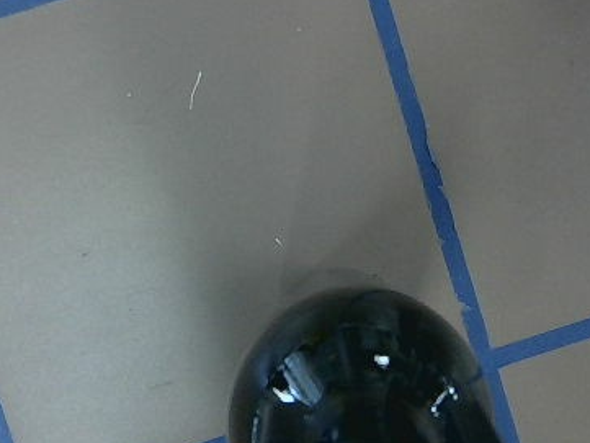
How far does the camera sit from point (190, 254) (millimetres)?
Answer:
About 377 mm from the camera.
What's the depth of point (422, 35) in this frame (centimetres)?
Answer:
36.6 cm from the camera.
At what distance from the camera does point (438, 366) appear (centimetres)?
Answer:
Estimated at 20.3 cm.
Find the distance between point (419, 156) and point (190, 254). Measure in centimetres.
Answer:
Estimated: 12.3 cm.
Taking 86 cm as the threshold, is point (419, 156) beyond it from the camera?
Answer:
no
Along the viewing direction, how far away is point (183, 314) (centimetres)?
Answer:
That's 38.1 cm.
